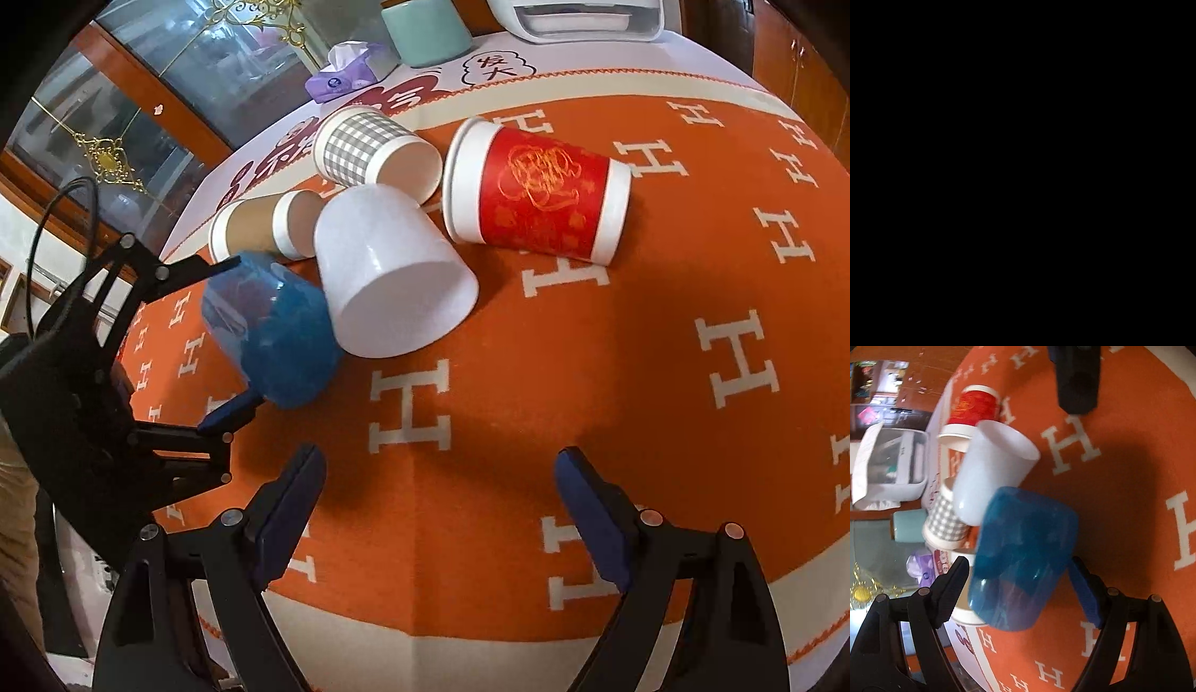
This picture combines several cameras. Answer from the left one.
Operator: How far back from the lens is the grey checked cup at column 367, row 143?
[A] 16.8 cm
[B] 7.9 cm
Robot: [A] 16.8 cm
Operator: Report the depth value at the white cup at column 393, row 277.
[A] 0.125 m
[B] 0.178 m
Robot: [A] 0.125 m
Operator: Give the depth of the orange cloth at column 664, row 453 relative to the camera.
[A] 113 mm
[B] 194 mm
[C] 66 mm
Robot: [A] 113 mm
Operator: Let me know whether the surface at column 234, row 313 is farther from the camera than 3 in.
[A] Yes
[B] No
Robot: [A] Yes
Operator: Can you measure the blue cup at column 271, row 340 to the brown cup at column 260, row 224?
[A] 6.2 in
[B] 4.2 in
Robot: [B] 4.2 in
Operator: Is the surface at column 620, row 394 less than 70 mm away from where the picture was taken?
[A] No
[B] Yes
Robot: [A] No
